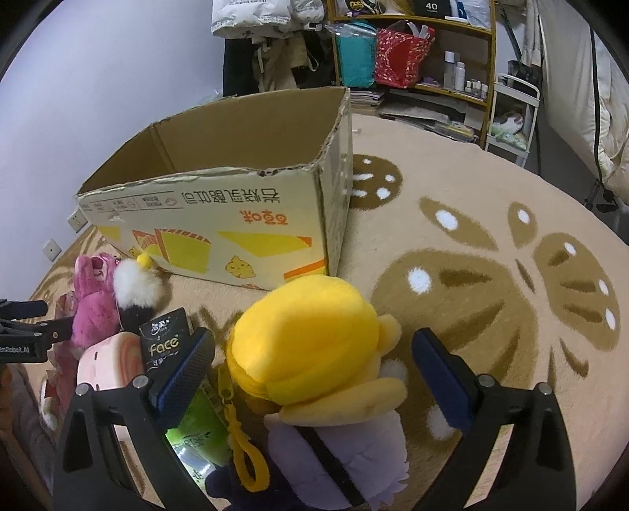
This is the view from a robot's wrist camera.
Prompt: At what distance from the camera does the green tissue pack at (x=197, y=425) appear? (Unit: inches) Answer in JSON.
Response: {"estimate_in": 3.7}

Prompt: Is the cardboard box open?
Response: Yes, the top of the cardboard box is open.

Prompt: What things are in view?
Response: There is an open cardboard box, several plush toys, a black packet, a green packet, a patterned rug and shelves in the background.

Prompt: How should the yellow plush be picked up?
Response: Grip its soft body gently.

